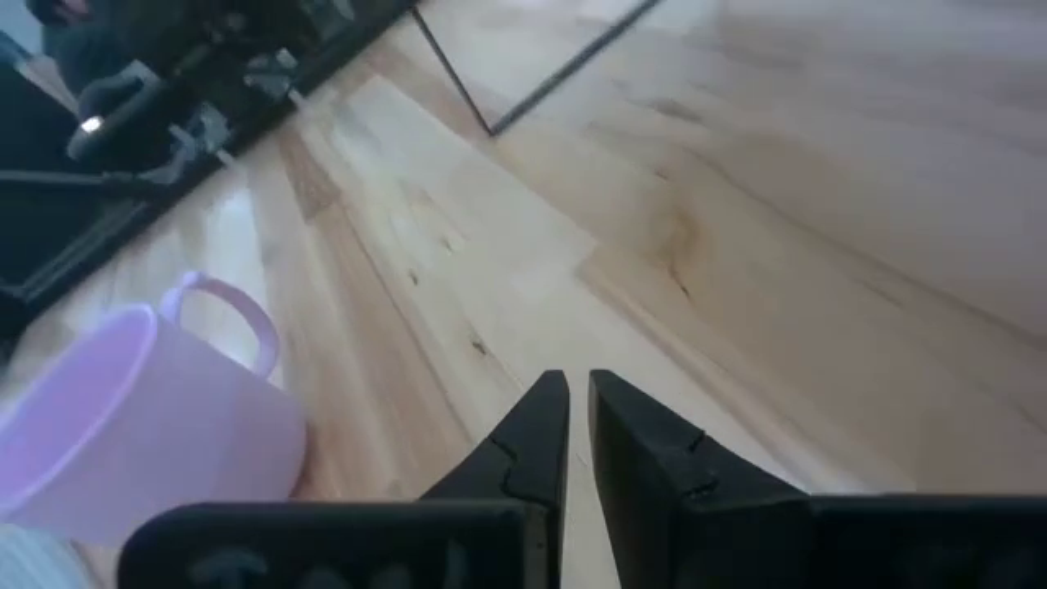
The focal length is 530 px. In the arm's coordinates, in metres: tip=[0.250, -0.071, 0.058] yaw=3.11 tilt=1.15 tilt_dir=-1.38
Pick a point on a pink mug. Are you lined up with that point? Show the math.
Pink mug: pixel (133, 427)
Going straight down, the gripper lands at: (670, 511)
Gap right in the picture ~ -0.161 m
Gap up in the picture ~ 0.027 m
Picture right, in the arm's axes = (cos(yaw), sin(yaw)) = (cos(3.11), sin(3.11)) = (-1.000, 0.032)
Picture up, in the arm's axes = (-sin(yaw), cos(yaw)) = (-0.032, -1.000)
Move = gap right * picture right + gap up * picture up = -0.161 * (-1.000, 0.032) + 0.027 * (-0.032, -1.000) = (0.160, -0.032) m
Goal = tip + move = (0.250, -0.071) + (0.160, -0.032) = (0.410, -0.103) m
Distance to move = sqrt(0.160**2 + (-0.032)**2) = 0.163 m
Lined up (within 0.02 m)? 0.163 >= 0.02, so no
